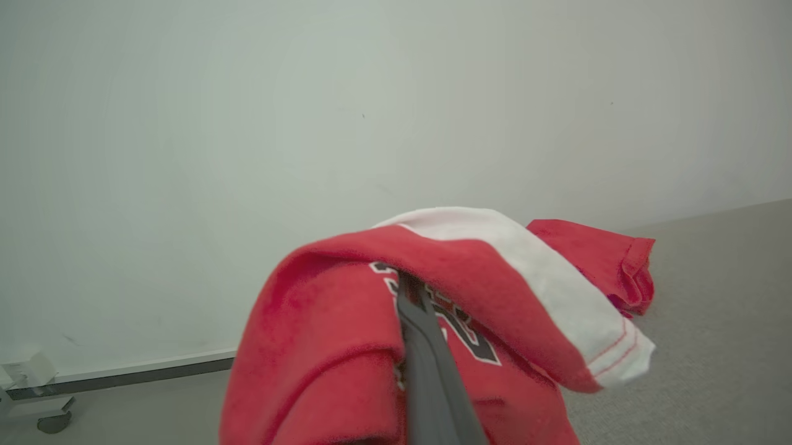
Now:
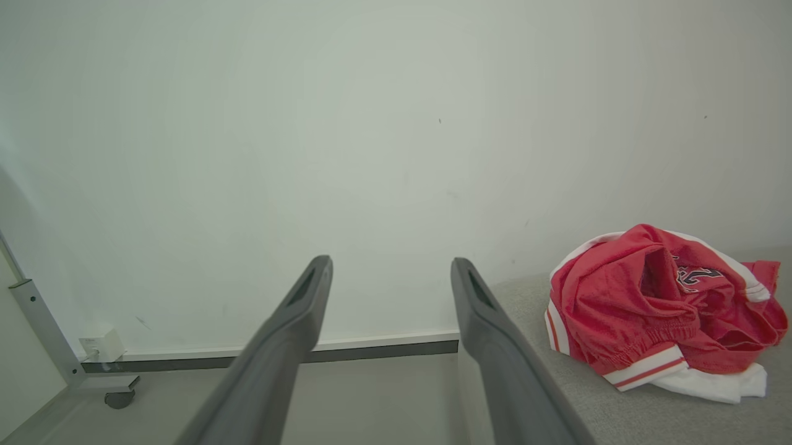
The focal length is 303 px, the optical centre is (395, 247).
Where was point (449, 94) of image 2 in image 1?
[368, 85]
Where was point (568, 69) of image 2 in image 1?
[482, 57]
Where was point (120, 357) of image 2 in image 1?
[51, 379]
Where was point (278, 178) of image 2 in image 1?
[199, 179]
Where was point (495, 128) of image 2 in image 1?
[417, 118]
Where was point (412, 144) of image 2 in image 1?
[336, 137]
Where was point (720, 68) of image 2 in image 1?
[624, 52]
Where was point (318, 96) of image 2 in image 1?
[231, 91]
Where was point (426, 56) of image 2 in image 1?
[341, 46]
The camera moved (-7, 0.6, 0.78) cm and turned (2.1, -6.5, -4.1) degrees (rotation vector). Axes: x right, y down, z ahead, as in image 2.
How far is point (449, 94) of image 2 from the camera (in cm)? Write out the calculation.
In image 1: (368, 85)
Lens distortion: small
Corrected for the turn = (368, 85) rotated by (-2.1, 6.5, 4.1) degrees = (414, 99)
Shift in x = 414 - 449 = -35 px
Pixels from centre = 414 - 395 = 19 px
Depth = (focal length * move right - pixels from centre * move ahead) / shift = (303 * (-7) - 19 * 0.78) / (-35) = (-2121 - 14.82) / (-35) = -2135.82 / (-35) = 61.0 cm
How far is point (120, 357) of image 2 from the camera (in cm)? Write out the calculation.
In image 1: (51, 379)
Lens distortion: too large to triangulate
Depth ≈ 86.6 cm
